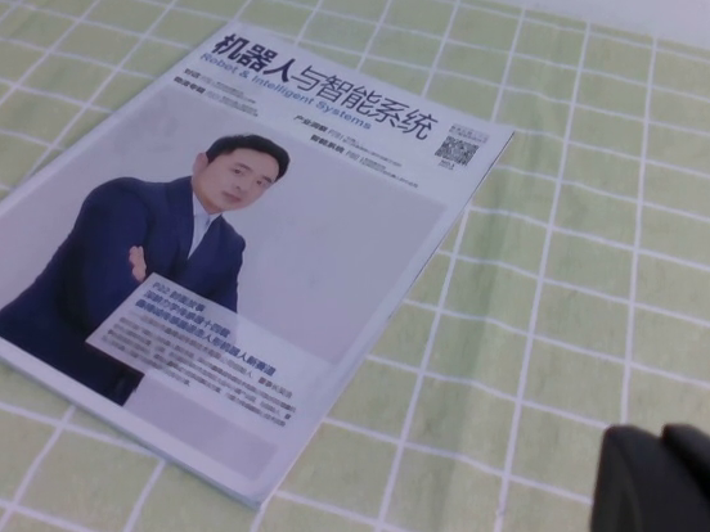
How much distance separates the camera from the book @ (233, 233)? Report lengths in cm. Number only.
Answer: 41.7
How much distance separates the camera from the surface at (475, 131)? Report lengths in cm. Number only.
Answer: 48.8
How much distance separates the camera from the surface at (296, 145)? Report lengths in cm. Number only.
Answer: 46.5
How much distance separates the camera from the surface at (551, 39)? Report lengths in cm. Number only.
Answer: 55.7
How much distance separates the camera from the surface at (148, 454)? Report lengths in cm. Number only.
Answer: 33.3
